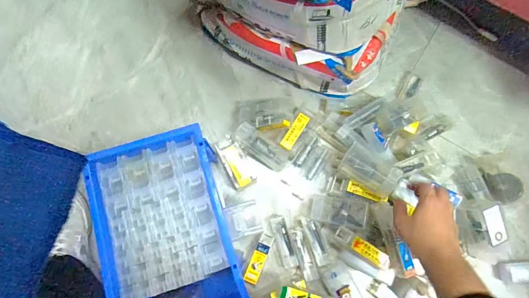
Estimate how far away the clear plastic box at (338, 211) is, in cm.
61.9
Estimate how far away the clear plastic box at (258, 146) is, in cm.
65.2
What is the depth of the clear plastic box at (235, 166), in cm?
65.6
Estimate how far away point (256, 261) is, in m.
0.610
